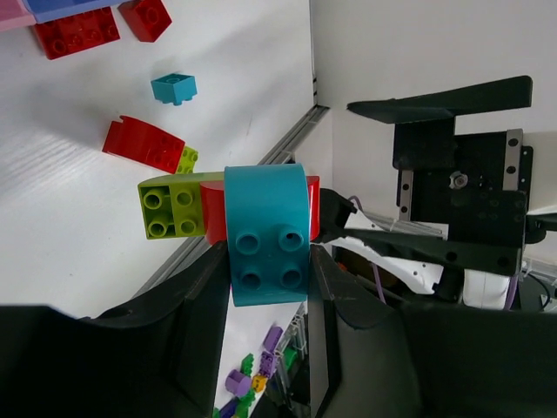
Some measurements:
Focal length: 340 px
The distance from the camera to the point at (340, 14) is 62.9 cm.
distance from the point at (16, 164) to the point at (43, 104) is roughly 5.0 cm
Judging by eye, the point at (171, 225) is 16.7 cm from the camera.
Measured from the camera, the point at (157, 259) is 42.8 cm away.
The distance separating the point at (171, 225) and the point at (157, 259) is roughly 28.4 cm.
